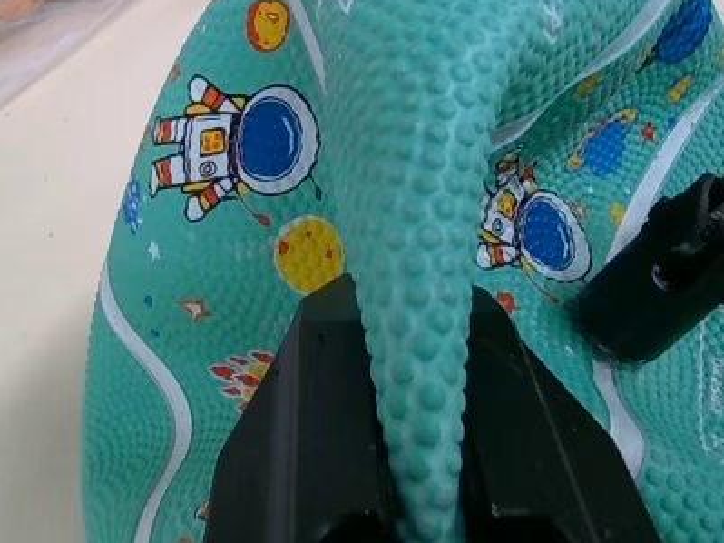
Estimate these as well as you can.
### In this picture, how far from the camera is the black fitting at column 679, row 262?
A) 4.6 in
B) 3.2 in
A)

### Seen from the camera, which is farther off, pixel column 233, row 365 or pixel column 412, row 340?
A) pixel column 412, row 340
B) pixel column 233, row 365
B)

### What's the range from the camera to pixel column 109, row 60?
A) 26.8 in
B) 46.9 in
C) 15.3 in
C)

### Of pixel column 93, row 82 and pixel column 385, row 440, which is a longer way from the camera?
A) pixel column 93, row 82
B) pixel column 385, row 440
A)

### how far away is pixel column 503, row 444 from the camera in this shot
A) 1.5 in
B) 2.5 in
B)

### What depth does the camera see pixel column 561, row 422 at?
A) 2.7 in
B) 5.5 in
A)

